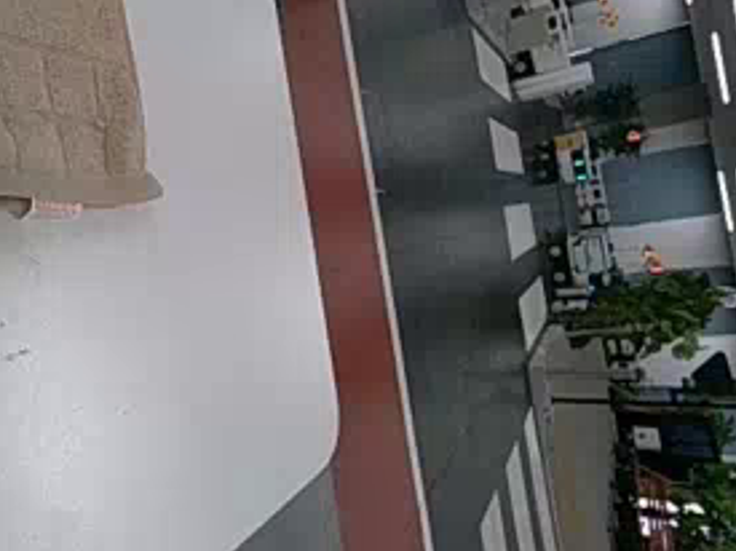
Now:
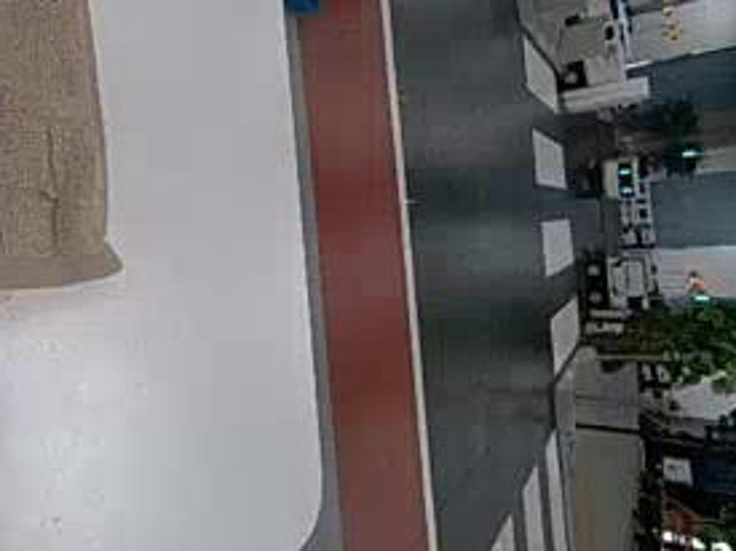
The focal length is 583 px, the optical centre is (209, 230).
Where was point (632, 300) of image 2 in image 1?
[594, 277]
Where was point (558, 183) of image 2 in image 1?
[516, 169]
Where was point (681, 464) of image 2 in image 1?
[649, 431]
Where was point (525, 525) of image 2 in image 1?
[511, 501]
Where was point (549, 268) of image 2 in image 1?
[515, 252]
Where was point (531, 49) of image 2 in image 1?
[481, 41]
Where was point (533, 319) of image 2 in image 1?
[503, 301]
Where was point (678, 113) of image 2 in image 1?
[620, 97]
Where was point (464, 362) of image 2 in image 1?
[442, 346]
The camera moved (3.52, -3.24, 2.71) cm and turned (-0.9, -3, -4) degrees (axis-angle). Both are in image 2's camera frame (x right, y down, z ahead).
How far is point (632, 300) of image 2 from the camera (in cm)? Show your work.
Same point in image 1: (594, 277)
Lens distortion: small
With the camera's turn undone = (594, 277) rotated by (0.9, 3, 4) degrees = (635, 298)
Shift in x = 635 − 632 = 3 px, too small to triangulate
Estimated depth ≈ 754.1 cm
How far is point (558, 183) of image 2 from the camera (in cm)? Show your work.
Same point in image 1: (516, 169)
Lens distortion: small
With the camera's turn undone = (516, 169) rotated by (0.9, 3, 4) degrees = (561, 181)
Shift in x = 561 − 558 = 3 px, too small to triangulate
Estimated depth ≈ 653.1 cm
